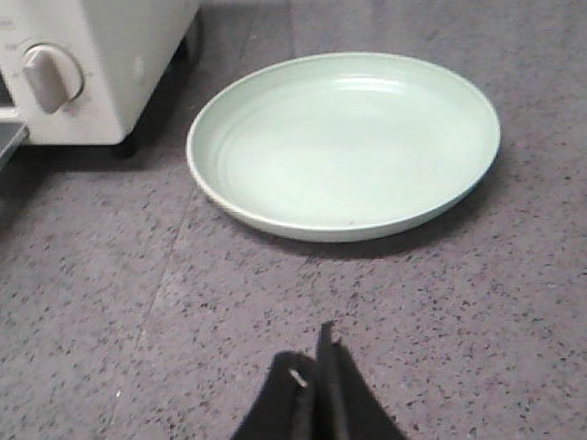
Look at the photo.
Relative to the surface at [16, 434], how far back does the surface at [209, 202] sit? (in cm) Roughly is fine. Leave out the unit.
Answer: 11
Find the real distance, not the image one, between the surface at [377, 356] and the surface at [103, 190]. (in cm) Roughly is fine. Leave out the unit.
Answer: 22
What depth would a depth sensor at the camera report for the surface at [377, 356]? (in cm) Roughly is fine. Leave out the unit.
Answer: 29
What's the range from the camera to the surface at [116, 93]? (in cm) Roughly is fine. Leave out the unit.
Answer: 38
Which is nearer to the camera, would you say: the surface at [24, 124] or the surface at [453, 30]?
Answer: surface at [24, 124]
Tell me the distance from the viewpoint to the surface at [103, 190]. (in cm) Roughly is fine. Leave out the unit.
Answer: 41
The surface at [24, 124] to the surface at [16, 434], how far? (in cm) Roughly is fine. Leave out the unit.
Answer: 21
